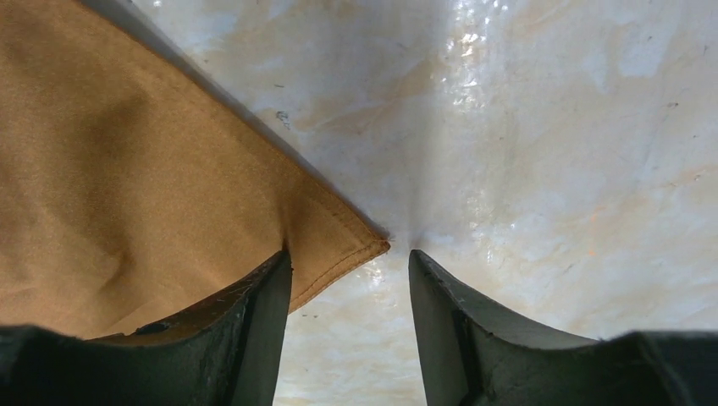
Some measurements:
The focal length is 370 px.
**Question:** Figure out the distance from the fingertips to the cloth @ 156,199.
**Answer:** 7.5 cm

